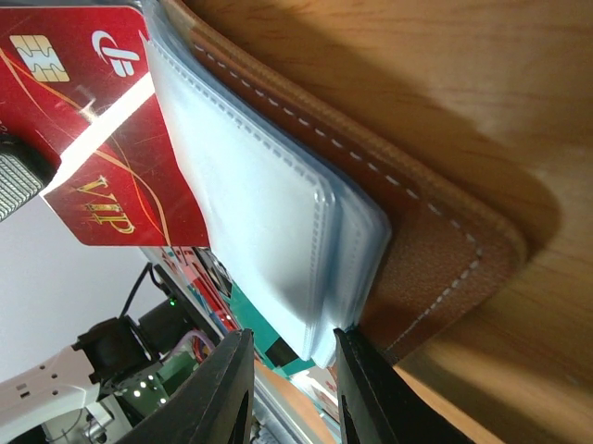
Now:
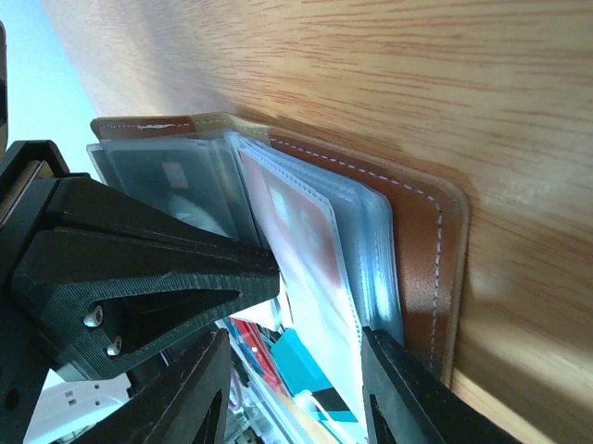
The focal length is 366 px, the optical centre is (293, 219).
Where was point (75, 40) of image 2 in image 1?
out of view
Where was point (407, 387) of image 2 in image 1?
on the gripper
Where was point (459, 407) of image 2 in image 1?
on the gripper
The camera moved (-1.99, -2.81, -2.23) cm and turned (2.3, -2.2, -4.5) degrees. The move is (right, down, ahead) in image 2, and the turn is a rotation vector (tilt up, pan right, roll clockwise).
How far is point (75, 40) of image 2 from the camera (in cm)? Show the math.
In image 1: out of view, so can't triangulate
Depth ≈ 35.9 cm
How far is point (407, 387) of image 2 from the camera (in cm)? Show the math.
In image 1: it moves with the camera, so can't triangulate
Depth ≈ 6.5 cm
